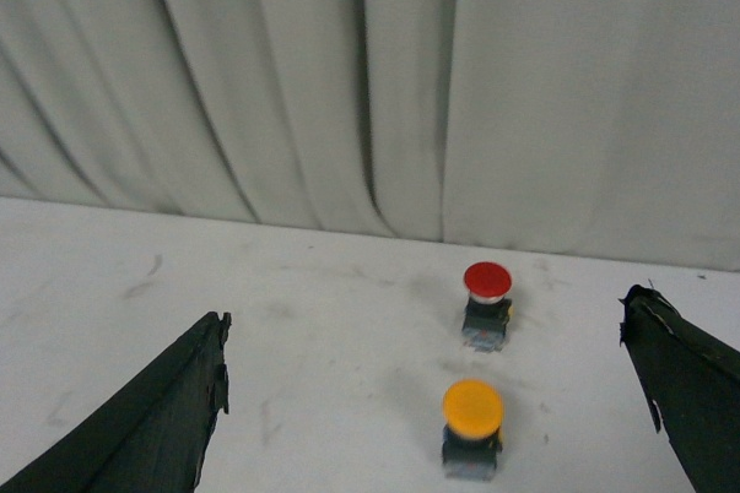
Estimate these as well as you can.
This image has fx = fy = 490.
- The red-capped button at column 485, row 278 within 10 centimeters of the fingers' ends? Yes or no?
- No.
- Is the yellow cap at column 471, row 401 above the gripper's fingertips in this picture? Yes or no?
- No.
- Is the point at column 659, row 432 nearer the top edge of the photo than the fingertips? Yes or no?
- No.
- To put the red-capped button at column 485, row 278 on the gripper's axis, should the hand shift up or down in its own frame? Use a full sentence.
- To aim directly at the red-capped button at column 485, row 278, the end effector must shift, in its own frame, down.
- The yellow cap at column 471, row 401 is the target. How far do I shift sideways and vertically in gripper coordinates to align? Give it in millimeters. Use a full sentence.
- To line the gripper up with the yellow cap at column 471, row 401 in its own frame, it should move 60 millimeters right and 196 millimeters down.
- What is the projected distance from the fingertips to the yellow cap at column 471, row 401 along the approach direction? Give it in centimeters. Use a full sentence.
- To be level with the yellow cap at column 471, row 401, the gripper must still advance 13 centimeters.
